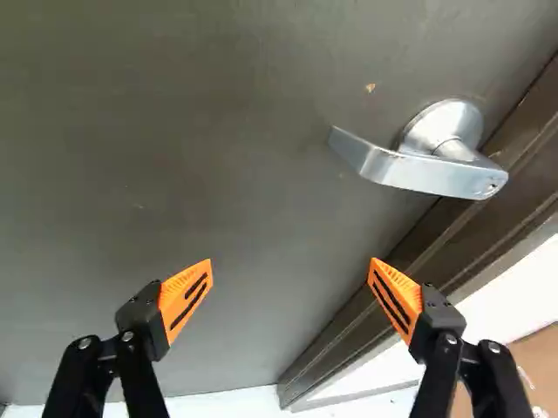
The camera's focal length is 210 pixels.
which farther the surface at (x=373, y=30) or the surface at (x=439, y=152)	the surface at (x=439, y=152)
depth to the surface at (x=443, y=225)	10 inches
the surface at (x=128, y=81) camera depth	5 inches
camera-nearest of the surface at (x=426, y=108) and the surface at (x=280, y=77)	the surface at (x=280, y=77)
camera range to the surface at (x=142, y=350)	4 inches
